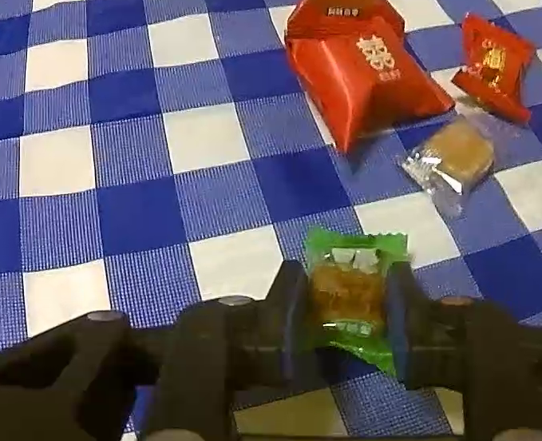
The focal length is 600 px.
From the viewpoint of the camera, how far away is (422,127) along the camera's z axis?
215mm

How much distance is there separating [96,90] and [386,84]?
112 millimetres

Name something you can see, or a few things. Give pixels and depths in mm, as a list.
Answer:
- green-wrapped candy [352,292]: 146 mm
- large red snack pack [369,73]: 194 mm

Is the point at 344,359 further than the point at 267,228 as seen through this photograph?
No

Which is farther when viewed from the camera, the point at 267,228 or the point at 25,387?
the point at 267,228

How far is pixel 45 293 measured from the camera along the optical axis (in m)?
0.175

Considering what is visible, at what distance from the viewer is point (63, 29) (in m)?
0.245

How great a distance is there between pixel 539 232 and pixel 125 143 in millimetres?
148

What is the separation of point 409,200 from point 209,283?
72 millimetres

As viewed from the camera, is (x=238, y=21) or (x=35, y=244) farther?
(x=238, y=21)

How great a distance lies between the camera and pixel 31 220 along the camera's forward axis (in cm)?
19.0

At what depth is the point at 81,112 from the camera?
0.217 m

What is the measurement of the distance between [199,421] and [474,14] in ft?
0.717

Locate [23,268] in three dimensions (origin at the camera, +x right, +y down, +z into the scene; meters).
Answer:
(-0.079, 0.017, 0.180)

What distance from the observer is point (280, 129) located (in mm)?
214

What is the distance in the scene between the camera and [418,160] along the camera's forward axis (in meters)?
0.199

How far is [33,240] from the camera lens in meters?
0.185

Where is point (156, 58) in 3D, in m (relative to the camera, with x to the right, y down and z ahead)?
(-0.048, -0.064, 0.234)
